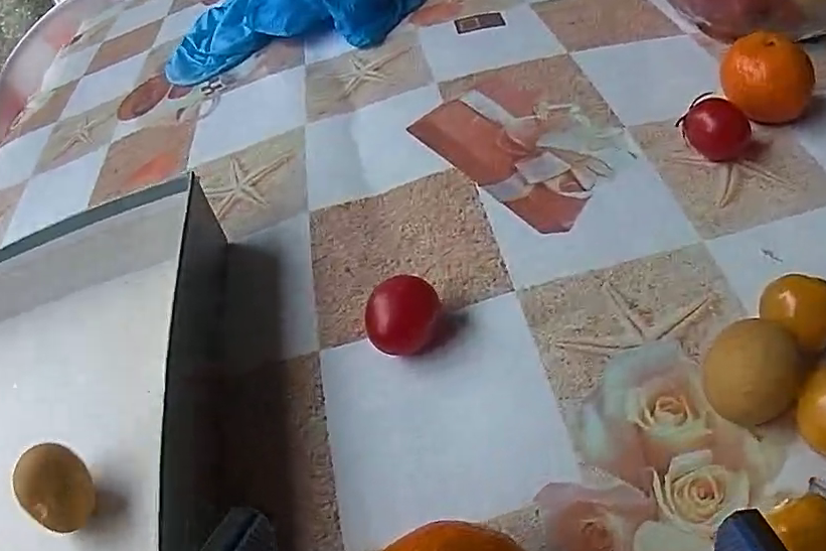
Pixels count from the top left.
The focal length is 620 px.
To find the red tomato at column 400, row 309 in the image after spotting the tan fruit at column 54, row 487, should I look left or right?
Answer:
Right.
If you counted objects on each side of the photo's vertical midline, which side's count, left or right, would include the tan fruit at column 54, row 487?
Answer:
Left.
